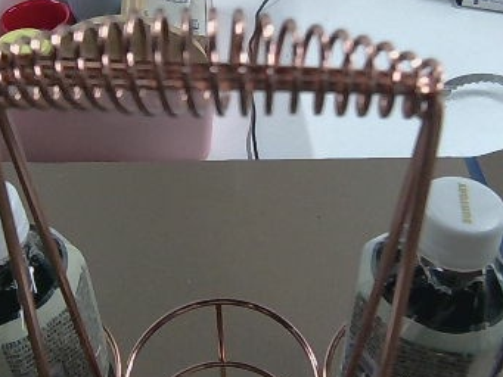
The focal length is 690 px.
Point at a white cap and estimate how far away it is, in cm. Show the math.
Position in the image: (465, 217)
Opposite edges: (454, 270), (473, 182)
Size in pixels = √((473 − 454)² + (270 − 182)²) = 90 px
Real size ≈ 3.2 cm
Distance = focal length × real size / size in pixels = 690 × 3.2 / 90 = 24.5 cm
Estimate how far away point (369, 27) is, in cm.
88.8
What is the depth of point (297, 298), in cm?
46.2
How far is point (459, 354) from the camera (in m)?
0.236
